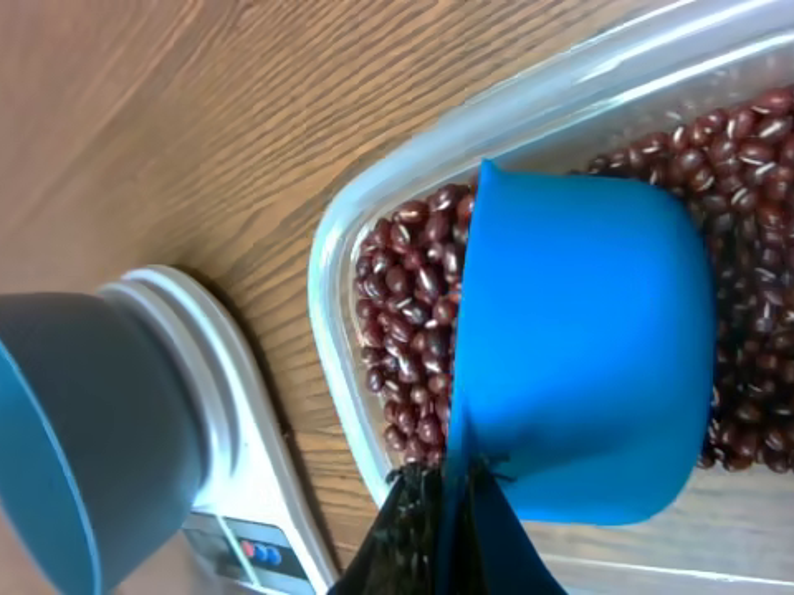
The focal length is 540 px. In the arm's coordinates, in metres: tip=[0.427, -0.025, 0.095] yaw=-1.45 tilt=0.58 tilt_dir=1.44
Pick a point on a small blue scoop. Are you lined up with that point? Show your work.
Small blue scoop: pixel (588, 331)
Going straight down, the gripper lands at: (627, 324)
Offset right in the image ≈ 0.013 m (measured parallel to the ground, though from here the point appears left of the landing spot)
Offset up in the image ≈ 0.026 m
Image right, in the arm's axes = (cos(yaw), sin(yaw)) = (cos(-1.45), sin(-1.45)) = (0.121, -0.993)
Image up, in the arm's axes = (-sin(yaw), cos(yaw)) = (0.993, 0.121)
Move = offset right × image right + offset up × image up = 0.013 × (0.121, -0.993) + 0.026 × (0.993, 0.121) = (0.027, -0.010) m
Goal = tip + move = (0.427, -0.025) + (0.027, -0.010) = (0.454, -0.035) m
Distance to move = √(0.027² + (-0.010)²) = 0.029 m
Lined up (within 0.02 m)? 0.029 ≥ 0.02, so no
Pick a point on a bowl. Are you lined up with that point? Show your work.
Bowl: pixel (70, 412)
Going straight down, the gripper lands at: (627, 324)
Offset right in the image ≈ -0.197 m
Offset up in the image ≈ -0.049 m
Image right, in the arm's axes = (cos(yaw), sin(yaw)) = (cos(-1.45), sin(-1.45)) = (0.121, -0.993)
Image up, in the arm's axes = (-sin(yaw), cos(yaw)) = (0.993, 0.121)
Move = offset right × image right + offset up × image up = -0.197 × (0.121, -0.993) + (-0.049) × (0.993, 0.121) = (-0.072, 0.190) m
Goal = tip + move = (0.427, -0.025) + (-0.072, 0.190) = (0.355, 0.165) m
Distance to move = √((-0.072)² + 0.190²) = 0.203 m
Lined up (within 0.02 m)? 0.203 ≥ 0.02, so no
